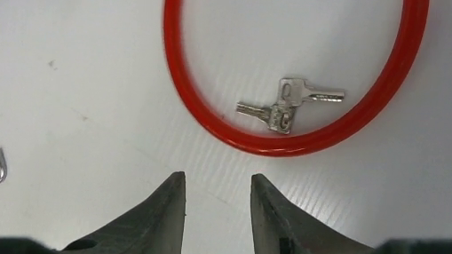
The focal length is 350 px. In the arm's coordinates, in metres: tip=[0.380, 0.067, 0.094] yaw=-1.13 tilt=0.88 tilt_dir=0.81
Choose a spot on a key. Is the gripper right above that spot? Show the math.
Key: pixel (294, 91)
Where the gripper would land: (272, 158)
Gap right in the picture ≈ 0.013 m
Gap up in the picture ≈ 0.042 m
Picture right, in the arm's axes = (cos(yaw), sin(yaw)) = (cos(-1.13), sin(-1.13)) = (0.427, -0.904)
Picture up, in the arm's axes = (-sin(yaw), cos(yaw)) = (0.904, 0.427)
Move = gap right × picture right + gap up × picture up = 0.013 × (0.427, -0.904) + 0.042 × (0.904, 0.427) = (0.044, 0.006) m
Target = tip + move = (0.380, 0.067) + (0.044, 0.006) = (0.424, 0.073) m
Distance to move = √(0.044² + 0.006²) = 0.044 m
Lined up (within 0.02 m)? 0.044 ≥ 0.02, so no
